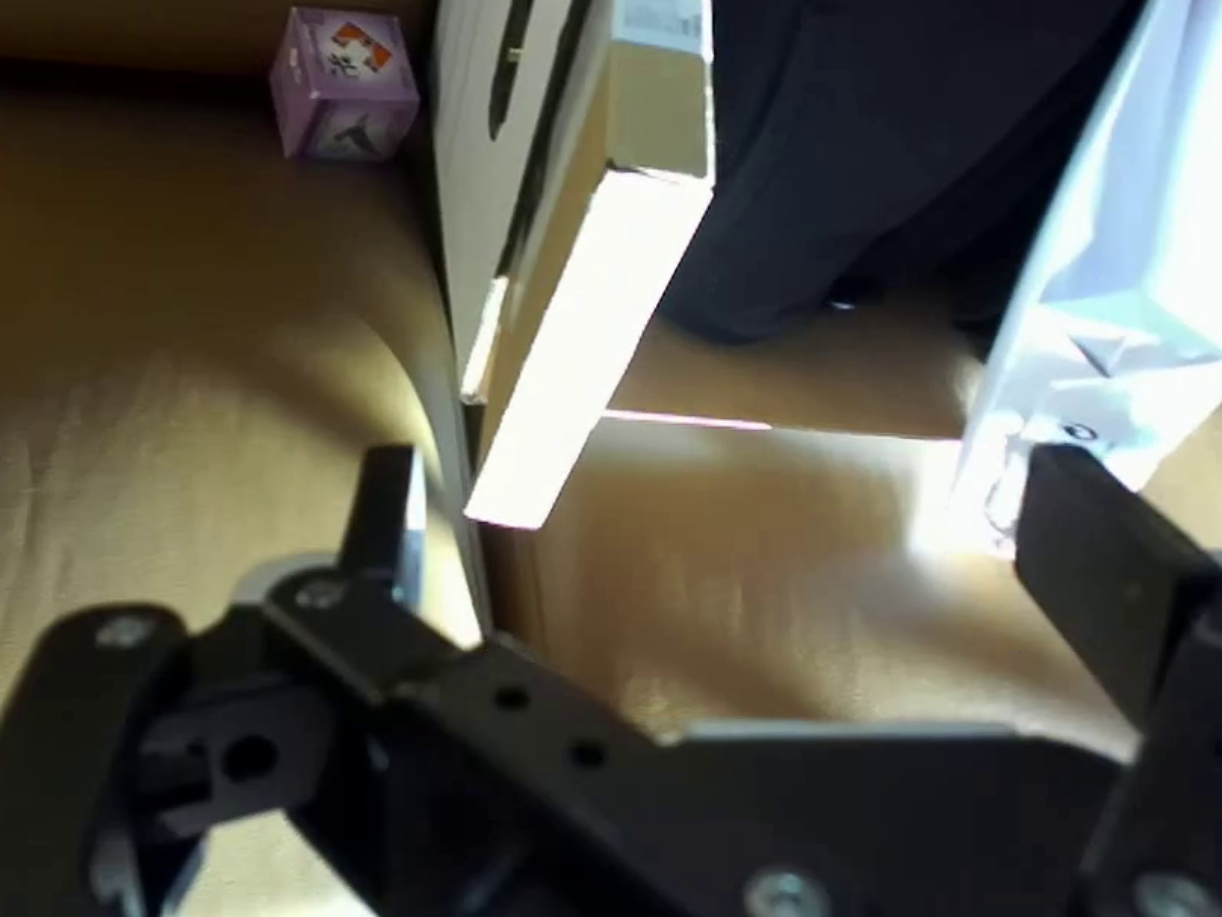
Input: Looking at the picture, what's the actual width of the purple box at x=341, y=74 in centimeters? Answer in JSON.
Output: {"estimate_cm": 8.6}
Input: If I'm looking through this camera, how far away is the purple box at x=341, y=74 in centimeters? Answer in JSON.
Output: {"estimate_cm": 59.5}
